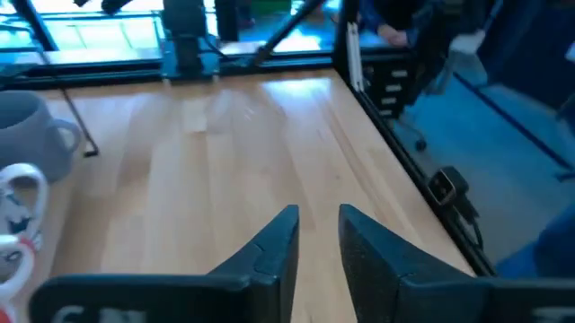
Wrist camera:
What's the straight-line gap from fingertip to the mug at pixel (32, 144)? (in cm) Answer in JSON.
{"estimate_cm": 39.0}
